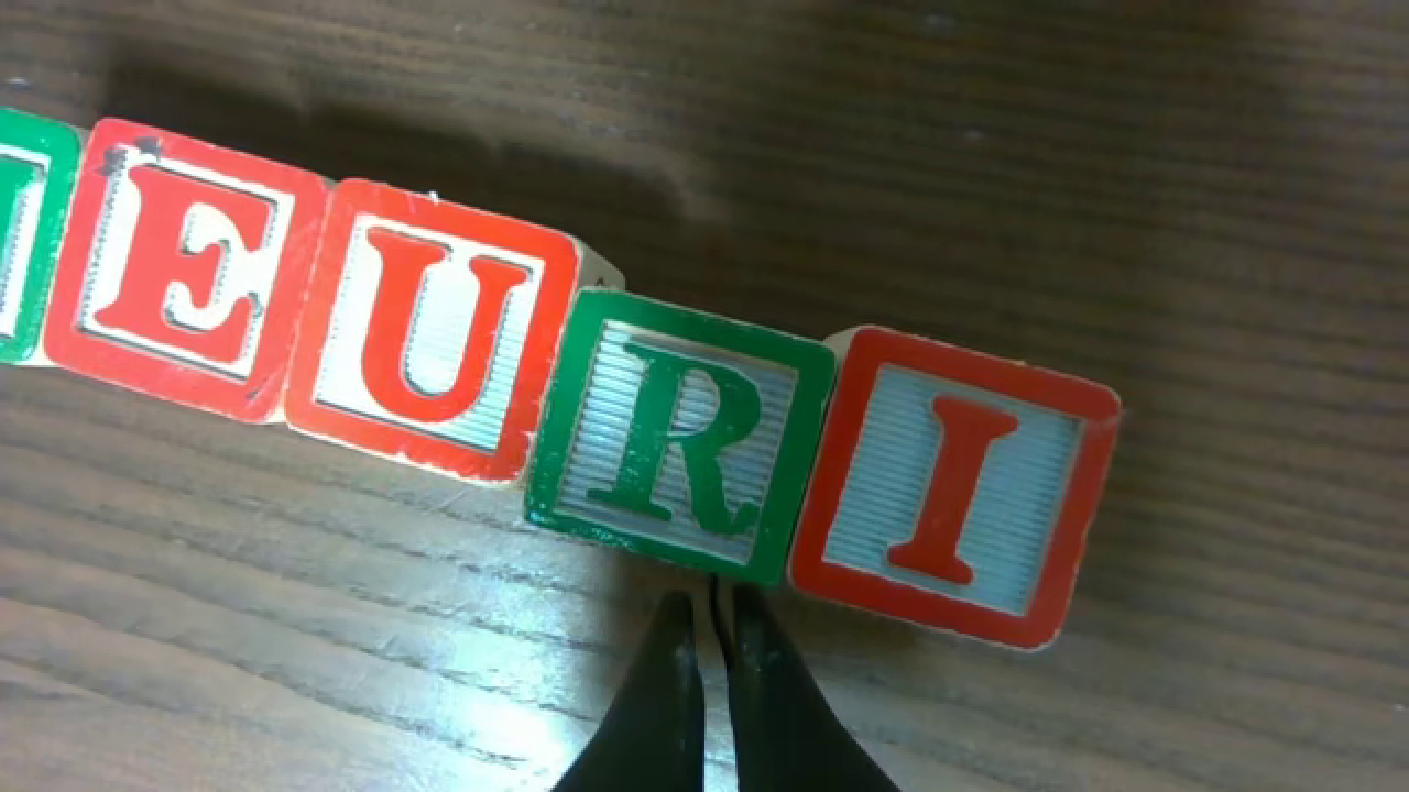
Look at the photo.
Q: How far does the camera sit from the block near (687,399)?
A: Roughly 7.8 cm.
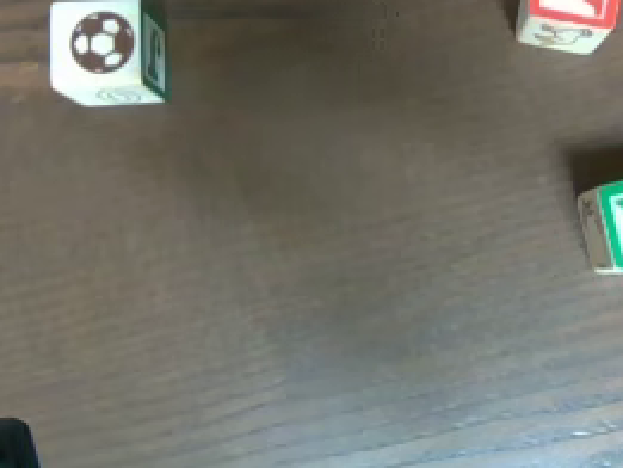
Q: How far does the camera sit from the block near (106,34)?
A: Roughly 25.4 cm.
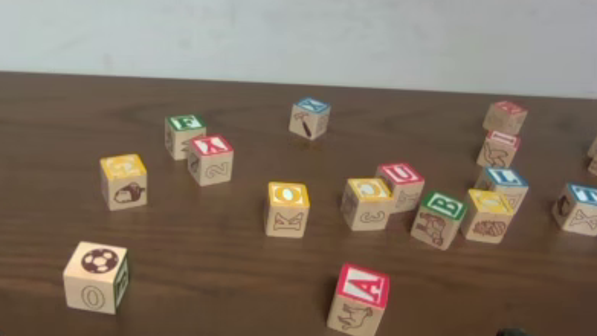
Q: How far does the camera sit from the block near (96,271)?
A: Roughly 28.8 cm.
